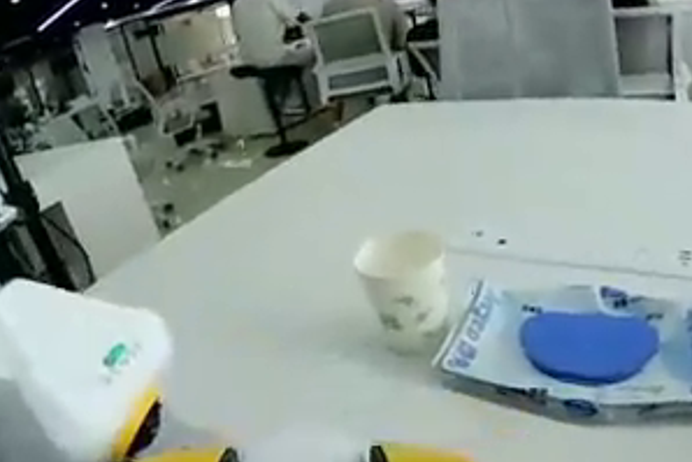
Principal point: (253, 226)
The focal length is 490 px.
(1) Relative to the camera, where is the white strip? Axes are x right, y down, z forward; units are centimeters.
Solution: (29.6, 2.7, 43.5)
(2) What translation vector, in centimeters, points from the camera to the blue disc? Axes: x right, y down, z forward.
Solution: (22.1, 8.7, 31.8)
(3) What would the coordinates of the paper cup be in the camera's reference frame (x right, y down, z forward), in centimeters?
Solution: (8.5, 4.4, 37.3)
